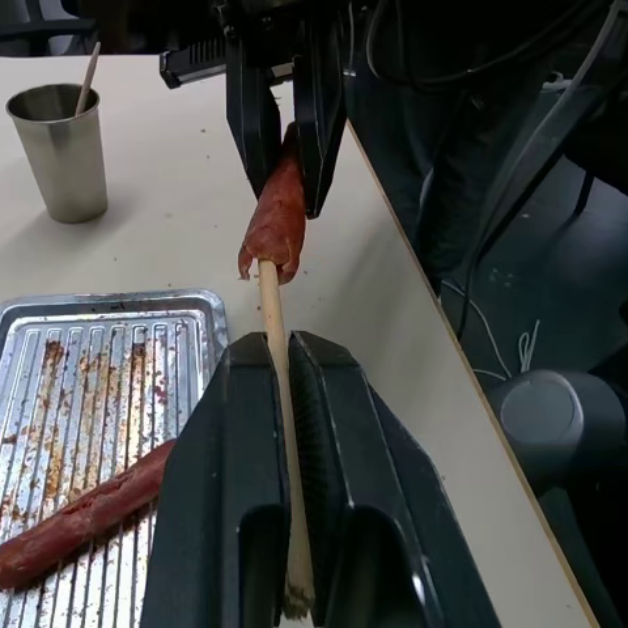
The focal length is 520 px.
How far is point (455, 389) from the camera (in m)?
0.285
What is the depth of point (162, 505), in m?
0.061
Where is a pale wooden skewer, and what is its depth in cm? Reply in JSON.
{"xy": [274, 308], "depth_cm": 11.0}
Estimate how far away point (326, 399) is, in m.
0.071
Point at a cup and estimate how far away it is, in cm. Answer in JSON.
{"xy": [64, 152], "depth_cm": 35.5}
